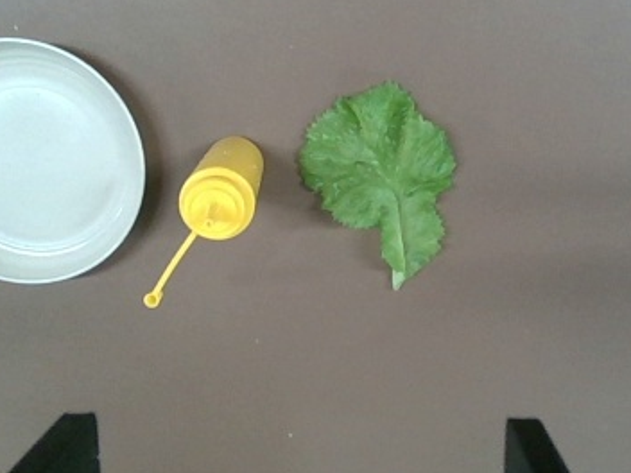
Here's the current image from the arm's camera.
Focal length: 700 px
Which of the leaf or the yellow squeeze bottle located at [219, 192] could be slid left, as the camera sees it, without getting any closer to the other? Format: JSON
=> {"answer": "the yellow squeeze bottle"}
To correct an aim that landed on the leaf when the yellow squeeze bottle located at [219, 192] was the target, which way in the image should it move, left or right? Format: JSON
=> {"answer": "left"}
